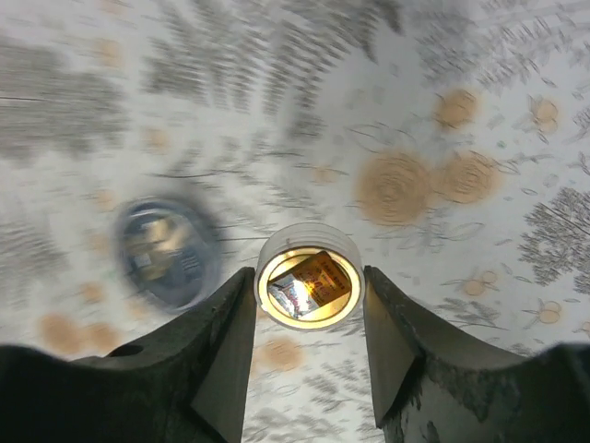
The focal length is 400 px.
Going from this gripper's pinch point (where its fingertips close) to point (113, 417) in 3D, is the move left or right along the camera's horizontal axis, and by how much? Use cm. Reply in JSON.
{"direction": "left", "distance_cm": 2.8}

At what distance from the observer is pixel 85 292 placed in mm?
311

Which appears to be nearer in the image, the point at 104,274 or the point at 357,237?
the point at 357,237

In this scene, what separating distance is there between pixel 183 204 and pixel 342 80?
12.9 cm

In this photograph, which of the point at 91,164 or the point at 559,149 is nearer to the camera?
the point at 559,149

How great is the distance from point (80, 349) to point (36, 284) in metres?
0.063

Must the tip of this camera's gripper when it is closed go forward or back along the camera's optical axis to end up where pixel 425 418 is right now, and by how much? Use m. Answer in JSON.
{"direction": "back", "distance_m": 0.084}

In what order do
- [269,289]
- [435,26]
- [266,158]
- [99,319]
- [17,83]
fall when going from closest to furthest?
[269,289]
[435,26]
[266,158]
[17,83]
[99,319]

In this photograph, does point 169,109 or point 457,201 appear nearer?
point 457,201

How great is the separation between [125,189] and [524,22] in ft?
0.841

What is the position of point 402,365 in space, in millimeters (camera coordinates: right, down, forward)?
(22, 30, 82)

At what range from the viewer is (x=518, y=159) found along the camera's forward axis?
0.213 metres

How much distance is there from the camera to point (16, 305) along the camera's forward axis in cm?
33.2

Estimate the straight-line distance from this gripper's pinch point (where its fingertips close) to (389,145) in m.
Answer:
0.112

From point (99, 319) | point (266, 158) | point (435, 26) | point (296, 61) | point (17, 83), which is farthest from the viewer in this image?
point (99, 319)

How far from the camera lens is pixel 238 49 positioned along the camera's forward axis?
0.760ft

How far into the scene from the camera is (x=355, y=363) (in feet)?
0.900

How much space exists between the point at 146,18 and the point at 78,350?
0.850 feet

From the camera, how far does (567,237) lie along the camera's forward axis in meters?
0.218

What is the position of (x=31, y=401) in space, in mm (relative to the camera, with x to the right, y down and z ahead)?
(-24, 16, 37)

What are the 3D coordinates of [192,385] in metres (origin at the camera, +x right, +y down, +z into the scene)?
(-0.018, 0.029, 0.070)

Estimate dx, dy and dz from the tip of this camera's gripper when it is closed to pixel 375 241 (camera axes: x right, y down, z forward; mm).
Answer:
(45, -8, 96)

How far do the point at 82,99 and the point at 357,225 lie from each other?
0.195 metres

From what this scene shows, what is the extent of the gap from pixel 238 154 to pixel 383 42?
106 mm

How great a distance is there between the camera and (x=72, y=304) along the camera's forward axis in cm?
31.8

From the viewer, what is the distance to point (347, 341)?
0.889ft

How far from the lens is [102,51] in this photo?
251 mm
